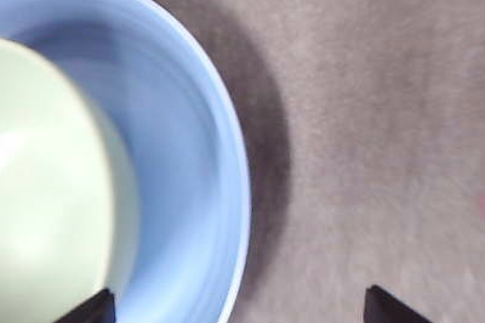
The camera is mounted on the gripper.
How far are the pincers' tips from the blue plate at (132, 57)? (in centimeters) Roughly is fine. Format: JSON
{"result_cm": 16}
